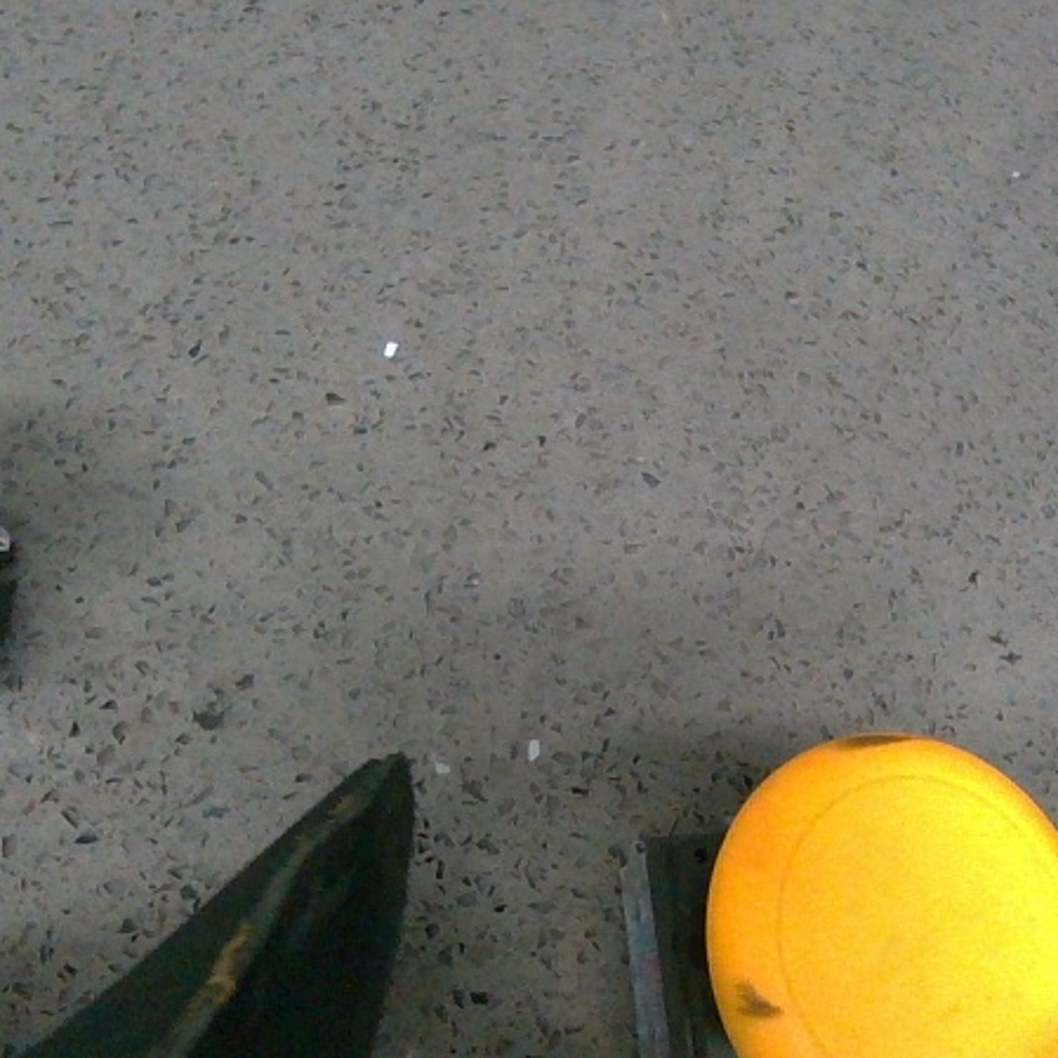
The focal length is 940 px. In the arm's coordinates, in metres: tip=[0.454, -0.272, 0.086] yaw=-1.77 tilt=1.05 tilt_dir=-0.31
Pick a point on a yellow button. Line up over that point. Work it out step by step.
Yellow button: at (906, 939)
Where the gripper would land: (650, 851)
Offset right in the image ≈ 0.012 m
Offset up in the image ≈ -0.018 m
Image right, in the arm's axes = (cos(yaw), sin(yaw)) = (cos(-1.77), sin(-1.77)) = (-0.198, -0.980)
Image up, in the arm's axes = (-sin(yaw), cos(yaw)) = (0.980, -0.198)
Move = offset right × image right + offset up × image up = 0.012 × (-0.198, -0.980) + (-0.018) × (0.980, -0.198) = (-0.020, -0.008) m
Goal = tip + move = (0.454, -0.272) + (-0.020, -0.008) = (0.434, -0.280) m
Length of the move = √((-0.020)² + (-0.008)²) = 0.022 m
Already lined up (within 0.02 m)? 0.022 ≥ 0.02, so no
